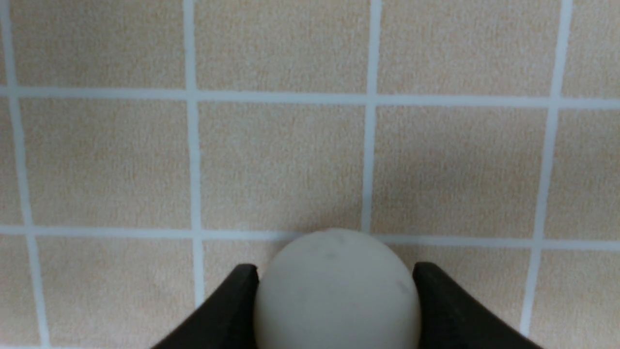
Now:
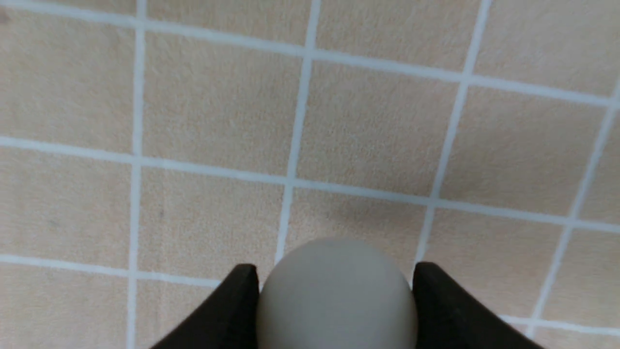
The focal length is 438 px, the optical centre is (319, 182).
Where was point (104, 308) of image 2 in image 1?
out of view
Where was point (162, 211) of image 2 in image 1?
out of view
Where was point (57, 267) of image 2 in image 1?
out of view
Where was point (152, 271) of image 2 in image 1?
out of view
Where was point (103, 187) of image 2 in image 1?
out of view
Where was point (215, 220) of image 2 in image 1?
out of view
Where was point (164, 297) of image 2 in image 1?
out of view
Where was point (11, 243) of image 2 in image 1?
out of view
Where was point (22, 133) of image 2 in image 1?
out of view
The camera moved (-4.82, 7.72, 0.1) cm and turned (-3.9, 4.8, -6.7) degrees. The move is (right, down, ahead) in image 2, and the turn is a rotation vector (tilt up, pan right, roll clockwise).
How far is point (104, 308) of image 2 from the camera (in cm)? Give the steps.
In image 1: out of view, so can't triangulate
Depth ~ 15.4 cm
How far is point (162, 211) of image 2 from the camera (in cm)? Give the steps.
In image 1: out of view, so can't triangulate
Depth ~ 14.3 cm
